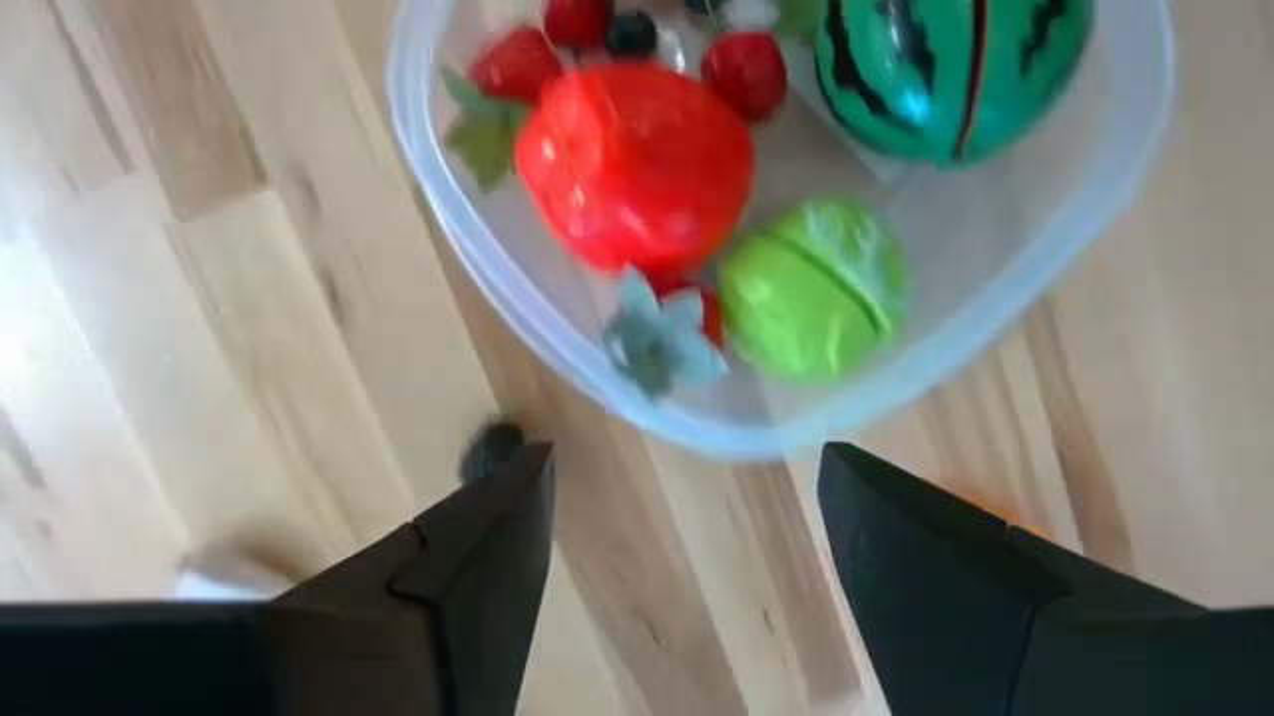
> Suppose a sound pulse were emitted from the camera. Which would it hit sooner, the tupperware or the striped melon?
the striped melon
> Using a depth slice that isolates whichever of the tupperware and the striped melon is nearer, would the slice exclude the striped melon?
no
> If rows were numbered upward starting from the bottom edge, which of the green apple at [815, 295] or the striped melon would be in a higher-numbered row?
the striped melon
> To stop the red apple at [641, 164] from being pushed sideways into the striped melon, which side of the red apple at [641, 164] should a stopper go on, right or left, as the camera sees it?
right
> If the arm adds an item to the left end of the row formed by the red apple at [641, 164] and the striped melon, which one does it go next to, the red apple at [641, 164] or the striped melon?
the red apple
